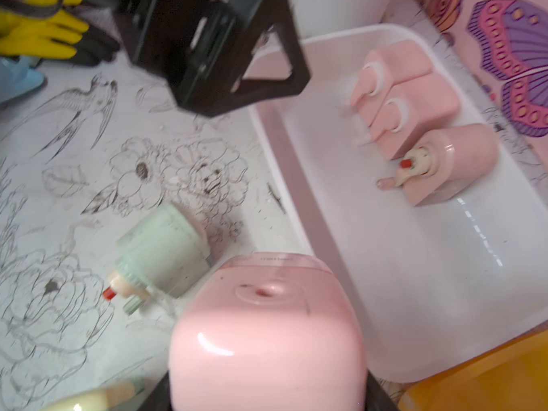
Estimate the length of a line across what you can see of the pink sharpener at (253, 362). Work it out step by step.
Physical span ≈ 5.0 cm
Edge pixels: (169, 362), (365, 362)
Span in the image = 365 - 169 = 196 px
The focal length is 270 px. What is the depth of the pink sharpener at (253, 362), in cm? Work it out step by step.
Distance = focal length · physical span / span in the image = 270 · 5.0 / 196 = 6.9 cm
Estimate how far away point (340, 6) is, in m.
0.354
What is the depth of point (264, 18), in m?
0.116
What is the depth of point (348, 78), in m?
0.385
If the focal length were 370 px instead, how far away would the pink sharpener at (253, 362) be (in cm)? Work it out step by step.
Distance = focal length · physical span / span in the image = 370 · 5.0 / 196 = 9.4 cm
